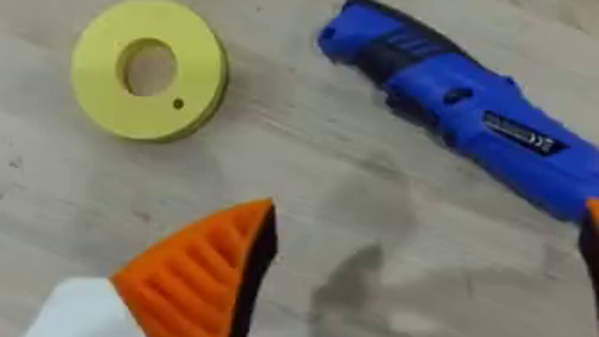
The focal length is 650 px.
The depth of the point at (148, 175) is 42.5cm.
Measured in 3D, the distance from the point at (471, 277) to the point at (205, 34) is 22.3cm.
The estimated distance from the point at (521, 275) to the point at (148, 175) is 24.0cm.
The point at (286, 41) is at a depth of 42.9cm.
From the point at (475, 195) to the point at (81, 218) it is 24.3cm.
